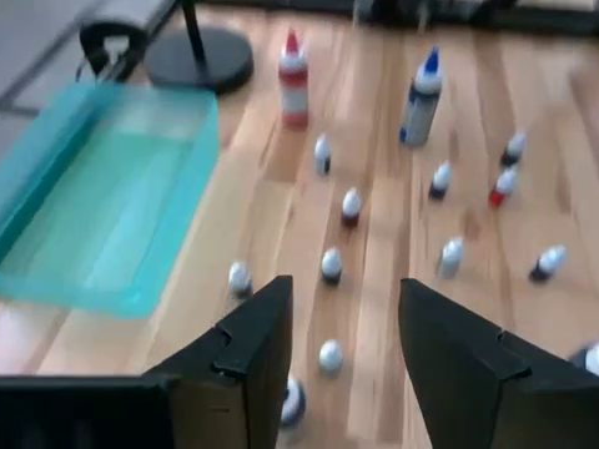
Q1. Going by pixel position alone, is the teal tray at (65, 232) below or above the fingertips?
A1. above

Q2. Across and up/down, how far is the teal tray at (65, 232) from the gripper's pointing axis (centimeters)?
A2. left 27.9 cm / down 9.5 cm

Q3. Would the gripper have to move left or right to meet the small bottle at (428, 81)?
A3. right

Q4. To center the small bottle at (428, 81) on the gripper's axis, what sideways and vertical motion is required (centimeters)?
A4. right 10.9 cm / up 5.6 cm

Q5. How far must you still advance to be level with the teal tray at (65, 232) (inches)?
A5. 12.0 in

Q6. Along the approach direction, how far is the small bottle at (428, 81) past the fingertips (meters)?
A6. 0.363 m

